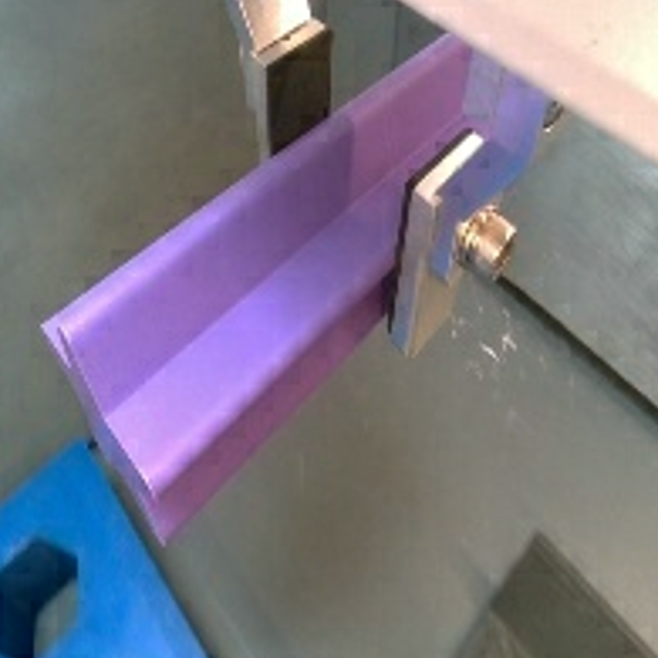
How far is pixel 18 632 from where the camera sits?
24.6cm

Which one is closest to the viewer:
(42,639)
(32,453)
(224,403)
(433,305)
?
(224,403)

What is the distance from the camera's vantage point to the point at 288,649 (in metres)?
0.27

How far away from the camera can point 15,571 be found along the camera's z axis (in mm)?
239

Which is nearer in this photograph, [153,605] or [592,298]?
[153,605]

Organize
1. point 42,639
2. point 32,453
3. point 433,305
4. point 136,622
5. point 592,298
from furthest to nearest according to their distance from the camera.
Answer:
point 592,298, point 32,453, point 42,639, point 136,622, point 433,305

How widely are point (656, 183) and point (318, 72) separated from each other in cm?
27.2

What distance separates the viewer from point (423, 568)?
11.30 inches

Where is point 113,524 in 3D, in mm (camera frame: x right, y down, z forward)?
(-101, 69, 242)

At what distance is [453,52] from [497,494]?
0.675ft

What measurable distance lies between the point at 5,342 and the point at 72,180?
0.08 metres

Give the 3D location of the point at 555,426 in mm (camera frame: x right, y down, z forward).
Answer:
(141, 46, 330)

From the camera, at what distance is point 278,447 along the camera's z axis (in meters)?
0.32

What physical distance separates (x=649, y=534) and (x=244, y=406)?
0.944 ft

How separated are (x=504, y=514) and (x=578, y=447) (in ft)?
0.20

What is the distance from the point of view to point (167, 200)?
1.065 ft

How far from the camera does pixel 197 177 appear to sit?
1.096 feet

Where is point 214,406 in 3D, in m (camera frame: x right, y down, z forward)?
(-0.023, 0.012, 0.106)

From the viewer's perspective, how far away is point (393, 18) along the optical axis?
1.352 feet

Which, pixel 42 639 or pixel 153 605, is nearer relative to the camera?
pixel 153 605

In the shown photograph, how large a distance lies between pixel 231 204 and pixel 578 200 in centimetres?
30.2

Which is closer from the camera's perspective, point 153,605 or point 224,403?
point 224,403

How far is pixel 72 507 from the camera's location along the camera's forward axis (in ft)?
0.80
